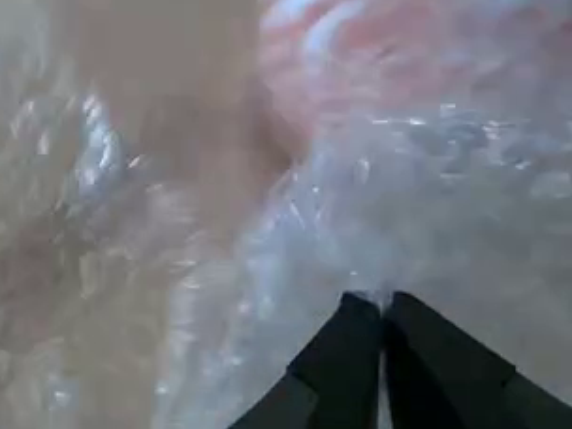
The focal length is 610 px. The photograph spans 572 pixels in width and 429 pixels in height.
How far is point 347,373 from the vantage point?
7.3 centimetres

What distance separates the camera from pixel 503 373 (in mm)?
72

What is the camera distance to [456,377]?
72 mm

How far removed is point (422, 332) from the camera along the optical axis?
86 mm

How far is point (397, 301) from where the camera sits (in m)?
0.098

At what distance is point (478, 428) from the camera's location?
60 mm

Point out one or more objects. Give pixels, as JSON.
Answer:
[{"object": "bubble wrap", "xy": [365, 275]}]
